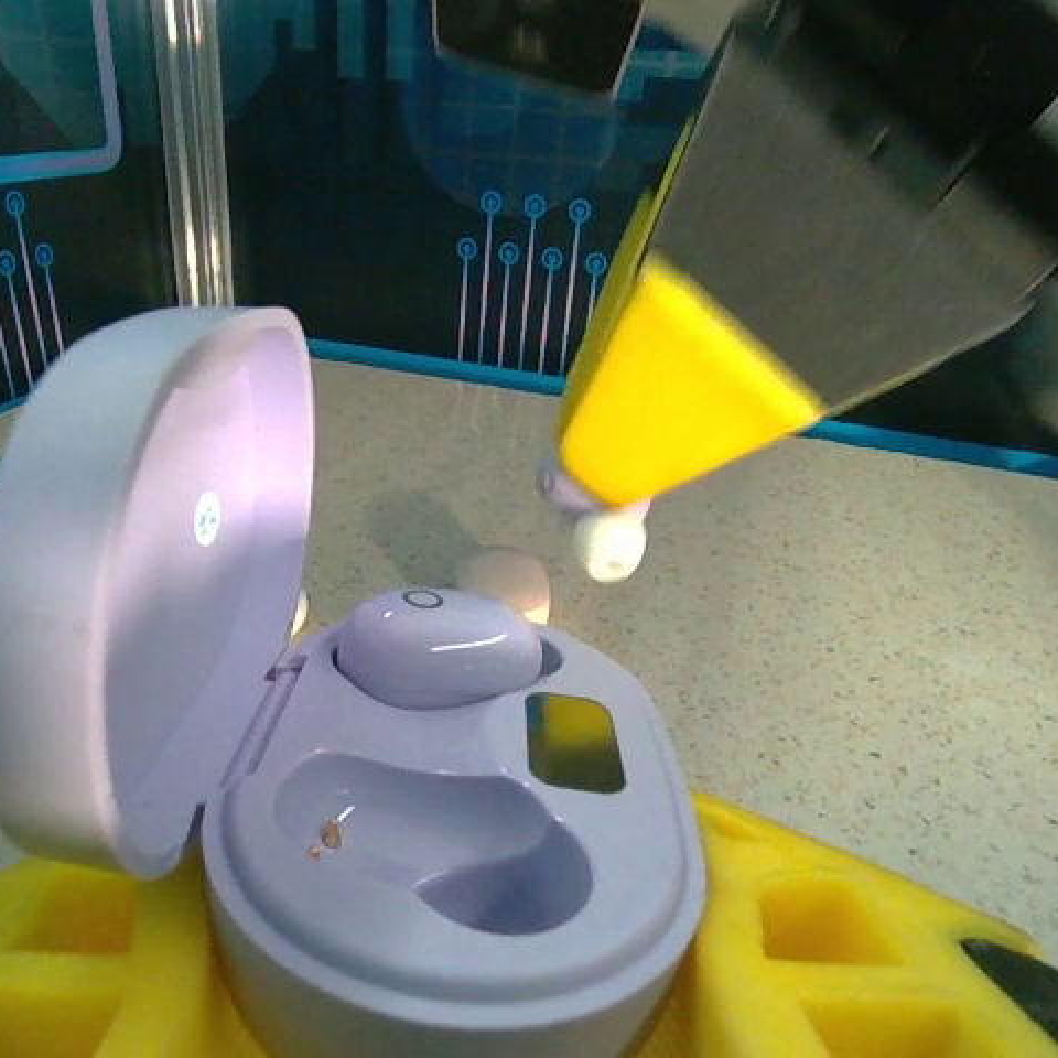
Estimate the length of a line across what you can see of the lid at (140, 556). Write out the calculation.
Actual span ≈ 3.9 cm
Endpoints: (70, 858), (199, 308)
Span in the image = √((199 − 70)² + (858 − 308)²) = 565 px
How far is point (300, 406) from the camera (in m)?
0.093
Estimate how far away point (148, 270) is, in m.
0.756
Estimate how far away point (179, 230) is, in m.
0.769
